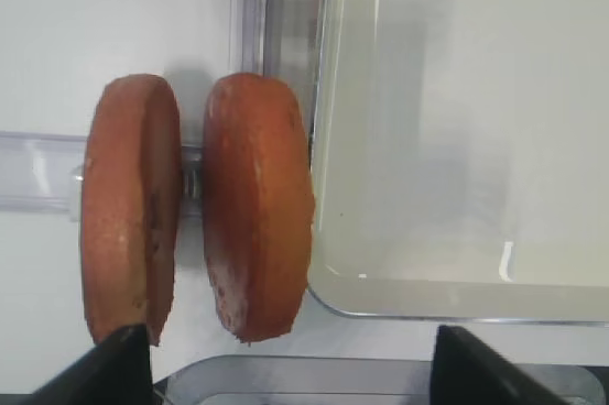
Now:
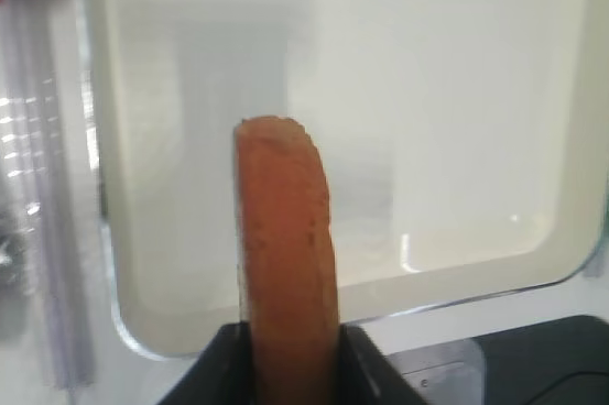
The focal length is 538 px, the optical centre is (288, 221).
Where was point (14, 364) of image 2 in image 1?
[194, 290]
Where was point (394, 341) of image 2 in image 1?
[547, 346]
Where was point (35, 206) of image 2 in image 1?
hidden
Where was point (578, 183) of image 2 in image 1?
out of view
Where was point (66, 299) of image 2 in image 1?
hidden
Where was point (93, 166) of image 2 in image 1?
hidden
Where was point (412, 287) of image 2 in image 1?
[582, 293]
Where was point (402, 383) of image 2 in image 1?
on the gripper
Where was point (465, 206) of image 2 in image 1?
out of view
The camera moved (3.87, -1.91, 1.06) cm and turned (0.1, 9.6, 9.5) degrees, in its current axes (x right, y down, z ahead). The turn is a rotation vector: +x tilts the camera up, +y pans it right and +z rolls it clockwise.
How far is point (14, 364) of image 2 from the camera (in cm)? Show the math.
Same point in image 1: (194, 290)
Lens distortion: small
Corrected for the turn = (194, 290) rotated by (-0.1, -9.6, -9.5) degrees = (111, 317)
Disparity in x = 111 - 14 = 97 px
Pixels from centre = 111 - 288 = -177 px
Depth = (focal length · move right - pixels from centre · move ahead) / disparity = (538 · 3.87 - (-177) · 1.06) / 97 = (2082.06 - (-187.62)) / 97 = 2269.68 / 97 = 23.4 cm
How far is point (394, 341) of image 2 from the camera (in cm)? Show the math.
Same point in image 1: (547, 346)
Lens distortion: small
Corrected for the turn = (547, 346) rotated by (-0.1, -9.6, -9.5) degrees = (459, 304)
Disparity in x = 459 - 394 = 65 px
Pixels from centre = 459 - 288 = 171 px
Depth = (focal length · move right - pixels from centre · move ahead) / disparity = (538 · 3.87 - 171 · 1.06) / 65 = (2082.06 - 181.26) / 65 = 1900.8 / 65 = 29.2 cm
